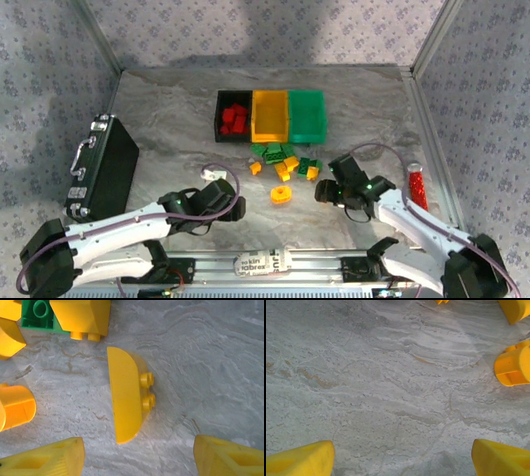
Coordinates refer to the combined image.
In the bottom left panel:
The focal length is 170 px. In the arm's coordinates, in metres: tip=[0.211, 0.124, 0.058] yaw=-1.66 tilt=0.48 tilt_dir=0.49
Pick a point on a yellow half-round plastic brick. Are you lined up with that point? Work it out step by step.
Yellow half-round plastic brick: pixel (128, 394)
Spot straight below the gripper: (154, 420)
Error right in the picture ≈ -0.010 m
Error up in the picture ≈ 0.025 m
Picture right, in the arm's axes = (cos(yaw), sin(yaw)) = (cos(-1.66), sin(-1.66)) = (-0.089, -0.996)
Picture up, in the arm's axes = (-sin(yaw), cos(yaw)) = (0.996, -0.089)
Move = error right × picture right + error up × picture up = -0.010 × (-0.089, -0.996) + 0.025 × (0.996, -0.089) = (0.026, 0.008) m
Goal = tip + move = (0.211, 0.124) + (0.026, 0.008) = (0.237, 0.132) m
Distance to move = √(0.026² + 0.008²) = 0.027 m
Lined up (within 0.02 m)? 0.027 ≥ 0.02, so no
